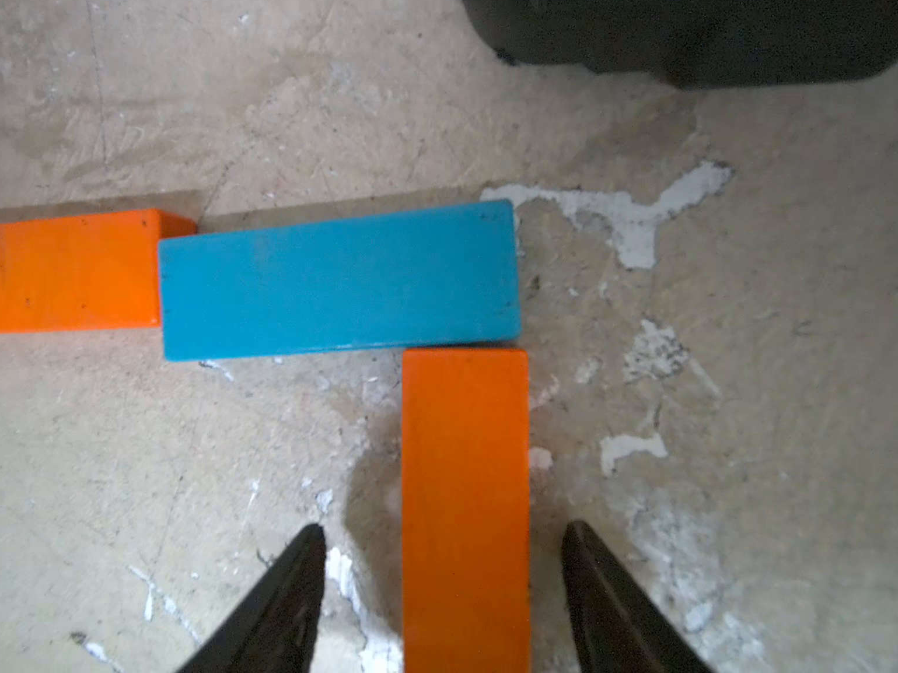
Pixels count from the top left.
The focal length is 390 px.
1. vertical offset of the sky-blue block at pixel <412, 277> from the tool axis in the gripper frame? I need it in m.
Shift 0.056 m up.
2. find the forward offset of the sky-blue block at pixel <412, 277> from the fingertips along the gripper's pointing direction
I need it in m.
0.022 m from the fingertips.
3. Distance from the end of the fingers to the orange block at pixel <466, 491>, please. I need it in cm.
Something like 1.8 cm.
